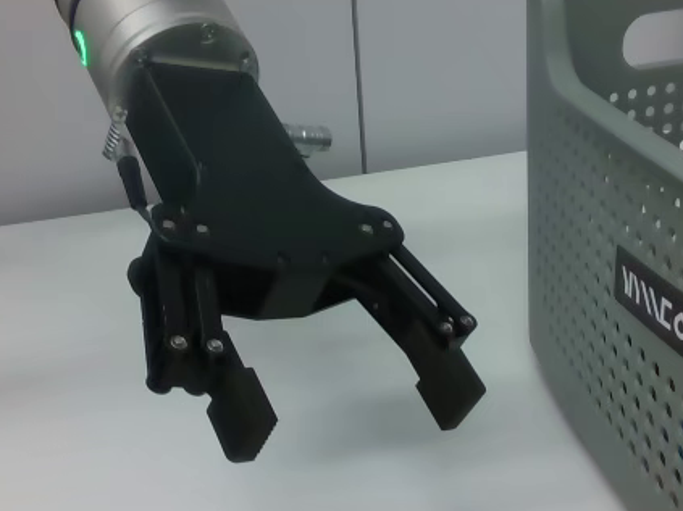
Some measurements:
As seen in the photo, which lies farther from the camera: pixel (289, 502) or pixel (246, 228)?
Options: pixel (246, 228) | pixel (289, 502)
pixel (289, 502)
Measure the straight-line distance from pixel (289, 502) to pixel (585, 440).
Options: 34 mm | 128 mm | 82 mm | 53 mm
128 mm
between pixel (585, 440) and pixel (283, 173) which is further from camera
Options: pixel (283, 173) | pixel (585, 440)
pixel (585, 440)
What depth would a depth sensor at the camera report for pixel (33, 239)?
Options: 670 mm | 1233 mm
670 mm
Q: distance between pixel (246, 228) and pixel (255, 116)?
Options: 21 mm | 85 mm | 53 mm | 33 mm
53 mm
